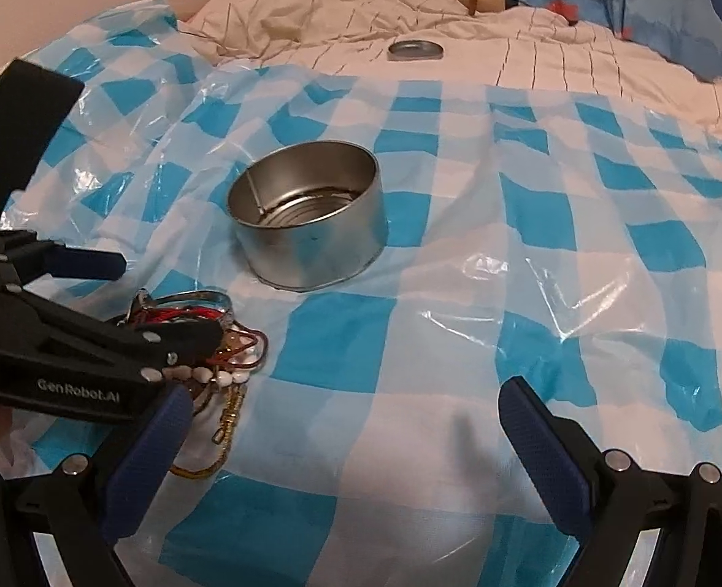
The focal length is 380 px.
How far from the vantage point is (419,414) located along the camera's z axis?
15.0 cm

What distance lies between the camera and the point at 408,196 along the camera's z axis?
0.842ft

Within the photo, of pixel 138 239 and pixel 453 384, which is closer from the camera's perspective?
pixel 453 384

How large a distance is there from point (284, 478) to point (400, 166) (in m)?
0.23

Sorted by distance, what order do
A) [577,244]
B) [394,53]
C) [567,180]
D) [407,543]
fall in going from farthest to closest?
[394,53] → [567,180] → [577,244] → [407,543]

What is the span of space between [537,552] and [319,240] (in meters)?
0.17

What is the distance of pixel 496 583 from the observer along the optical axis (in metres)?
0.09

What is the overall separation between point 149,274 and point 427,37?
0.68m

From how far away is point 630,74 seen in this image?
1.446 feet

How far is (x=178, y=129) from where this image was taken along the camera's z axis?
29.3cm

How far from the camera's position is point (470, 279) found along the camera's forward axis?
7.24 inches

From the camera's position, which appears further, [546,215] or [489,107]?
[489,107]

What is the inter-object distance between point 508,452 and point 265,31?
0.77 meters

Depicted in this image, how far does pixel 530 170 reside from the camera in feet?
0.80

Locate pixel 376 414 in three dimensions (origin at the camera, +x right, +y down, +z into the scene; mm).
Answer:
(7, 51, 153)

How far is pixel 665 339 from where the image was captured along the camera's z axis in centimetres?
15.3

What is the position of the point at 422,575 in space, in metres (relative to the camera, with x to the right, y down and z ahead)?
(0.020, 0.088, 0.093)

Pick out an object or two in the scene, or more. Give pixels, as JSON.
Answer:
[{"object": "gold chain", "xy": [221, 436]}]
